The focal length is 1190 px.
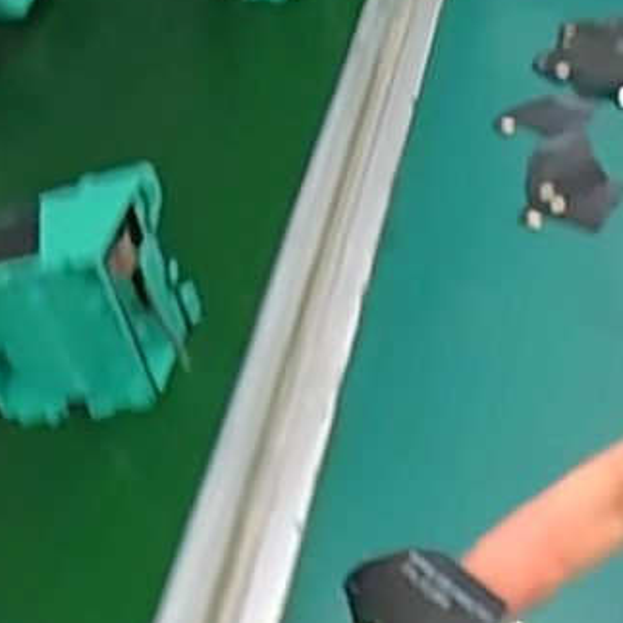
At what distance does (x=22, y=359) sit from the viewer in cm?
41.9

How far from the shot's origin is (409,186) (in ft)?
1.564

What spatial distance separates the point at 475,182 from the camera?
0.474m

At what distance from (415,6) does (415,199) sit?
0.395 ft

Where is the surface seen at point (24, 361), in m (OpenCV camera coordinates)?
(-0.097, 0.017, 0.419)

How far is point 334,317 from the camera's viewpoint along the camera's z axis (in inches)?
17.31

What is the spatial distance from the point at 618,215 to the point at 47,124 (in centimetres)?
28.3

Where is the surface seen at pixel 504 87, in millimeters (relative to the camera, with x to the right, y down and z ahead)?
(83, -96, 507)

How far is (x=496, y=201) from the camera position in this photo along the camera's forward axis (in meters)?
0.463

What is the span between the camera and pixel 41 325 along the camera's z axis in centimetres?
40.2

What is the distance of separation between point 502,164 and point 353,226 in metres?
0.068

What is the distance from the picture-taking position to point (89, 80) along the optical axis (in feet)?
1.967

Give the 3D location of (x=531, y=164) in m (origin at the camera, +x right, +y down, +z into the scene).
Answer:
(0.089, -0.059, 0.473)

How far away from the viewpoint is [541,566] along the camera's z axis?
0.216 m

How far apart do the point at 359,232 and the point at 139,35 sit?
210 millimetres

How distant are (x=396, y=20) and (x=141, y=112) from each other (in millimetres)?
129

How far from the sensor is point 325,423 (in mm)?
408

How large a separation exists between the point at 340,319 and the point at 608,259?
104 millimetres
